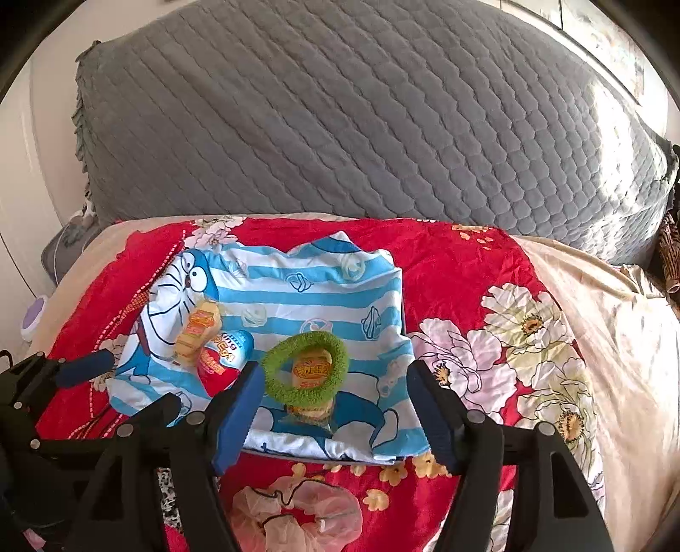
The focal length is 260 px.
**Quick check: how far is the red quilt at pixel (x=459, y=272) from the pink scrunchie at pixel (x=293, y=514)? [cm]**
It's about 35 centimetres.

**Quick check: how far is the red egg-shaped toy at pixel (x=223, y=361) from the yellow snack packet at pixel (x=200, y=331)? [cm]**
It's about 6 centimetres.

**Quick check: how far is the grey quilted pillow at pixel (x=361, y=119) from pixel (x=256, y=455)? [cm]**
It's about 53 centimetres.

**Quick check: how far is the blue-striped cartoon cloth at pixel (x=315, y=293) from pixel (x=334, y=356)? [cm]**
It's about 12 centimetres.

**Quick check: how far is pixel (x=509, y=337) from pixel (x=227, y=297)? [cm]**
It's about 37 centimetres.

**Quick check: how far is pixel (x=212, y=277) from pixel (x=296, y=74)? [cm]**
It's about 39 centimetres.

